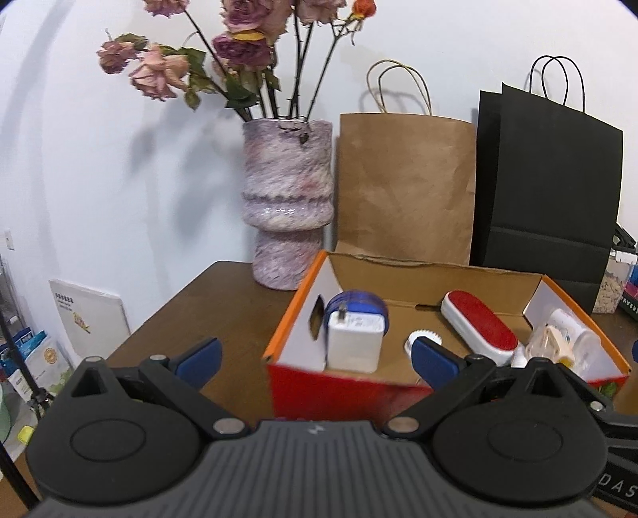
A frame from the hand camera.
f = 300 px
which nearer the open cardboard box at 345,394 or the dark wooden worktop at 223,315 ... open cardboard box
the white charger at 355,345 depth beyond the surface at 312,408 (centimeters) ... 6.9
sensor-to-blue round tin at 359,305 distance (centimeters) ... 27.9
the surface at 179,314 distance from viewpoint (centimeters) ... 35.9
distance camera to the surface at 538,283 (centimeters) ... 34.3
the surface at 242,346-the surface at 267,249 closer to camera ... surface at 242,346
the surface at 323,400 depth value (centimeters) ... 18.9
